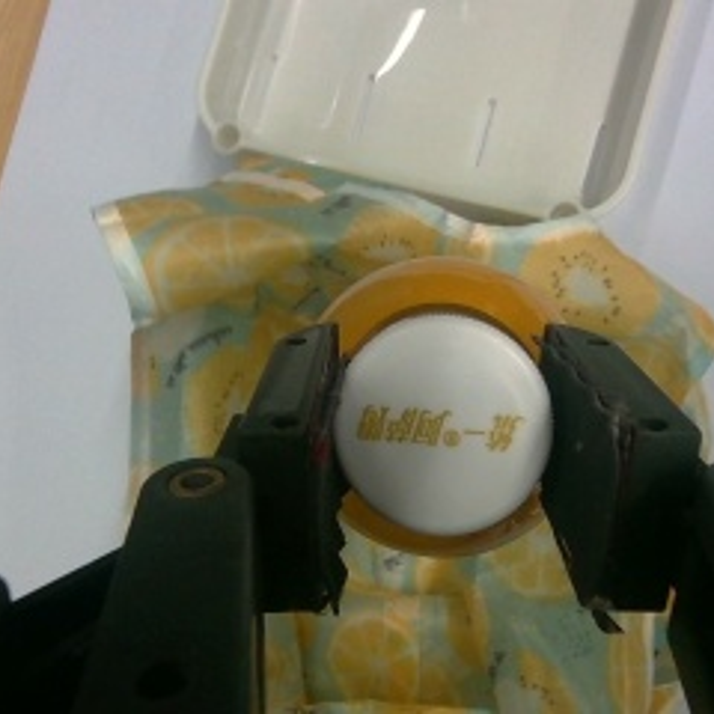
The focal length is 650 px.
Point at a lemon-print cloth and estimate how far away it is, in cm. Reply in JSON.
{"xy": [242, 275], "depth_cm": 20.5}
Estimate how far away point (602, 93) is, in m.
0.311
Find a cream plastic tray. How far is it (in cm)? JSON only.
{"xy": [435, 90], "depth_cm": 32.5}
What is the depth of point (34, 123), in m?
0.369
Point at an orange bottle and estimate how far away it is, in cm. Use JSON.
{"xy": [435, 429], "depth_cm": 9.3}
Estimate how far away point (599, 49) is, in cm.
31.2
